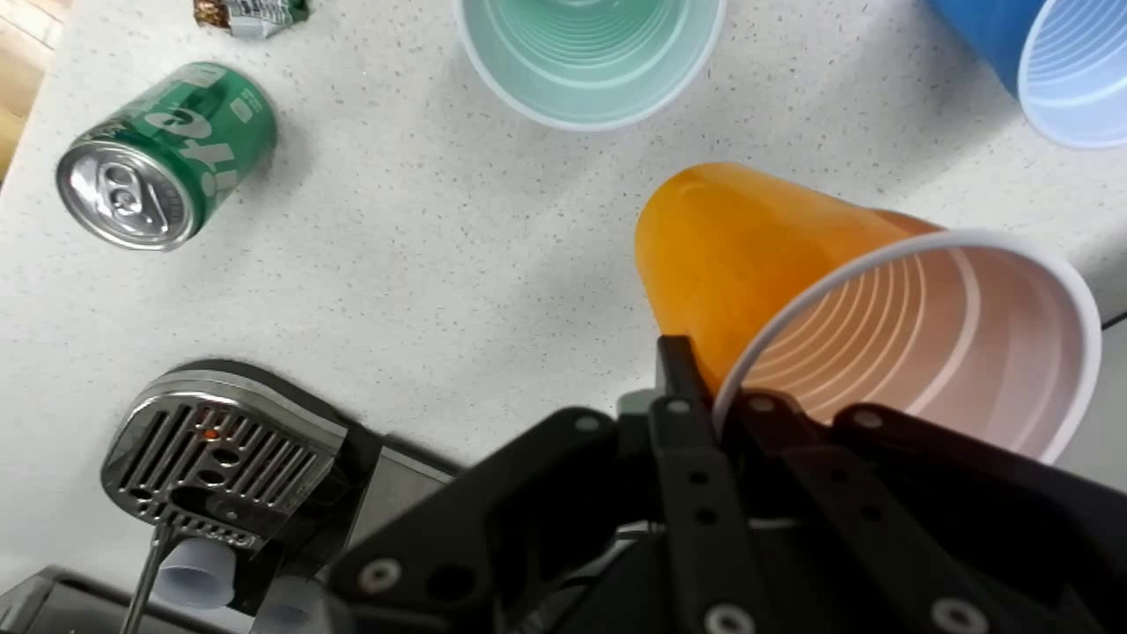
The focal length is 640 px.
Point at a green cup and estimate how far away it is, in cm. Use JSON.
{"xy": [585, 62], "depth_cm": 27.4}
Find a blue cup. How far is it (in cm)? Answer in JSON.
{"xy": [1046, 77], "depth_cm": 28.4}
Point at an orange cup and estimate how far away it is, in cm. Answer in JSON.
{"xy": [807, 335], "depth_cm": 21.8}
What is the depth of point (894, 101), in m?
0.361
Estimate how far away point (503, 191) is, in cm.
39.2
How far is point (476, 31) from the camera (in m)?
0.229
